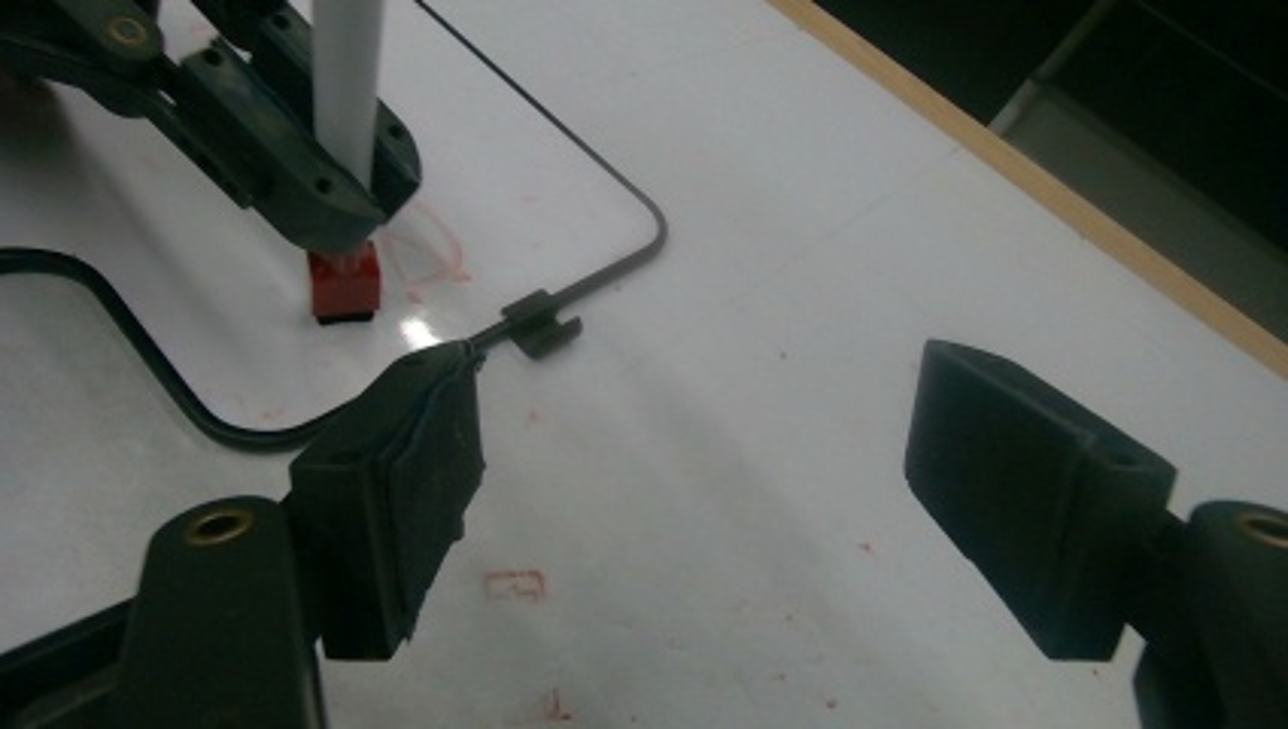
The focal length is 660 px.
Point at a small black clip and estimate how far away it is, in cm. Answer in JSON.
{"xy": [539, 332], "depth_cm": 19.5}
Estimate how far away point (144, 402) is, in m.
0.151
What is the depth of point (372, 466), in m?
0.067
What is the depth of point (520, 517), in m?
0.163
